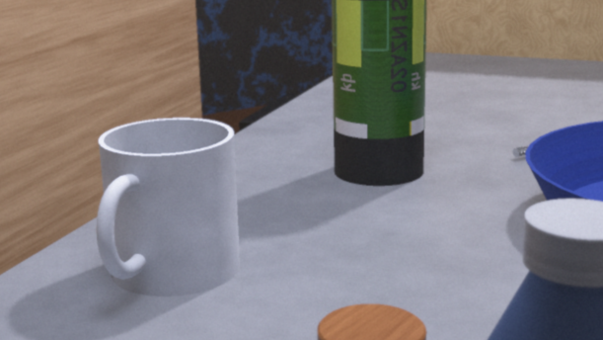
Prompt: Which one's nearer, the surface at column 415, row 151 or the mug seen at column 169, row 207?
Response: the mug seen at column 169, row 207

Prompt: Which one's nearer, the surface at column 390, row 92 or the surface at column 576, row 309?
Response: the surface at column 576, row 309

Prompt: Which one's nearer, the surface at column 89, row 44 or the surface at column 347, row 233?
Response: the surface at column 347, row 233

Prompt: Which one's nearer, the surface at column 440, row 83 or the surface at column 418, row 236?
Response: the surface at column 418, row 236

